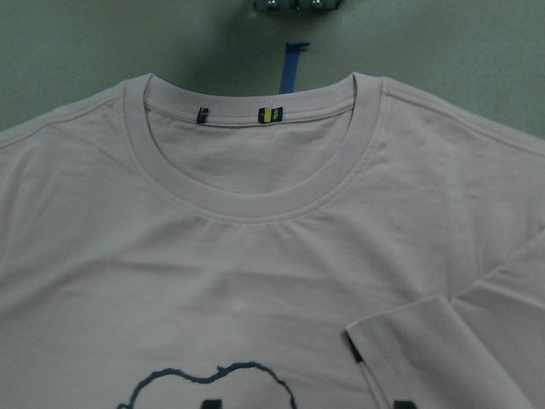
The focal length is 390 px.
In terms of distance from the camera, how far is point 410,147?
0.832 feet

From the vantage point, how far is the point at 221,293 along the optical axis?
0.248 metres

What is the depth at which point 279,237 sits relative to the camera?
0.252m

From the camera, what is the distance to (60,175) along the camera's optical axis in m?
0.295

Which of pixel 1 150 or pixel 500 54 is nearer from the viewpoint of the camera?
pixel 500 54

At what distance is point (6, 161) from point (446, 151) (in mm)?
324

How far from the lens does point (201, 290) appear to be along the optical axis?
25.1 cm

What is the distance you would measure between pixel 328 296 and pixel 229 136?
0.129 m

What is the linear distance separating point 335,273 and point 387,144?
3.55 inches

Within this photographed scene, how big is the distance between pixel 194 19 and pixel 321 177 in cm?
17.0

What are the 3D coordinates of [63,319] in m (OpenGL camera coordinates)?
(-0.140, -0.077, -0.262)

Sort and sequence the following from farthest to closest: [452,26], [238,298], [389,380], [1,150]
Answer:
[1,150]
[452,26]
[238,298]
[389,380]

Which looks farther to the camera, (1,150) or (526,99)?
(1,150)

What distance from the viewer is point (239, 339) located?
238 millimetres

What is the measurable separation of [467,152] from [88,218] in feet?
0.851

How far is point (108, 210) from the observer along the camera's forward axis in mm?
279

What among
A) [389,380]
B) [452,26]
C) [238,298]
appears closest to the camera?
[389,380]

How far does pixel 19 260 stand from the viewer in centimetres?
28.1

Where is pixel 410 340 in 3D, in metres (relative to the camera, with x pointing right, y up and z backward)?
(0.077, -0.077, -0.222)

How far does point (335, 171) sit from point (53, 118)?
226 mm

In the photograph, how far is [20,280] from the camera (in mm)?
276

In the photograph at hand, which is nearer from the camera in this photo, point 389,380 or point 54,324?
point 389,380

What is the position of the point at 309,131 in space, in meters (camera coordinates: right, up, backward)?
(0.025, 0.049, -0.269)
